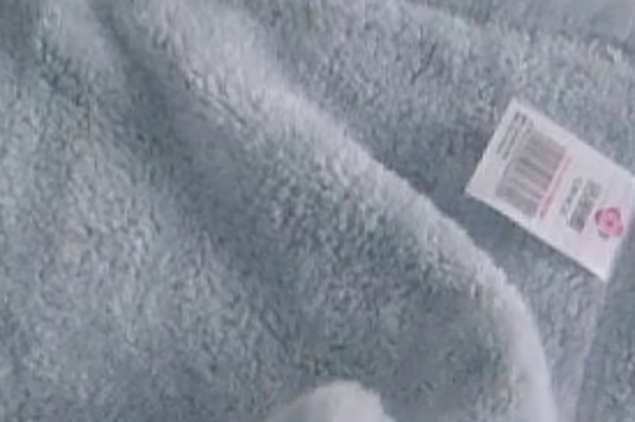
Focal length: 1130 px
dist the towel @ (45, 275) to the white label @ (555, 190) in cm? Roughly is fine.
14 centimetres
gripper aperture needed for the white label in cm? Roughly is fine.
3 centimetres
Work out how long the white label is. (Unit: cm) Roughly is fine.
5 centimetres
